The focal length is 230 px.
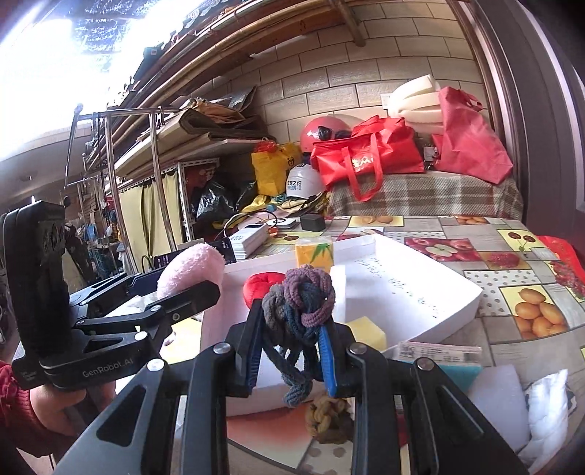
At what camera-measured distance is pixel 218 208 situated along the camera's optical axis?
3.515 ft

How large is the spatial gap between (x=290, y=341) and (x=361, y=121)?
0.991m

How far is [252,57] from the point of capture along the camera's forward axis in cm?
102.9

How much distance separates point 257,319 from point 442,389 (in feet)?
0.273

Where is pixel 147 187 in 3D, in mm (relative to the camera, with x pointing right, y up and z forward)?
(-921, 391, 1219)

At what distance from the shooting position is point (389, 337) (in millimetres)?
212

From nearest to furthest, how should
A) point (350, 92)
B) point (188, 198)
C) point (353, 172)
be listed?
point (353, 172), point (350, 92), point (188, 198)

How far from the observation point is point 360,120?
835mm

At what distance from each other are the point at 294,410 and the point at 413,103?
911mm

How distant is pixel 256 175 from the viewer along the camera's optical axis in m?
1.039

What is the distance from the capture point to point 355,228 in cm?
59.2

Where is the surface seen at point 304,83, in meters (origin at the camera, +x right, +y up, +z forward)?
(0.077, 0.892, 0.987)

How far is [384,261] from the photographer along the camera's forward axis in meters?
0.377

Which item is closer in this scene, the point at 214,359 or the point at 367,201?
the point at 214,359

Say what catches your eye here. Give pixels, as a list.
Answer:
- knotted rope [300,296]

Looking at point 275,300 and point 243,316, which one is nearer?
point 275,300

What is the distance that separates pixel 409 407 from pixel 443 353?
0.101 m

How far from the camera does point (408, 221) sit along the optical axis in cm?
55.4
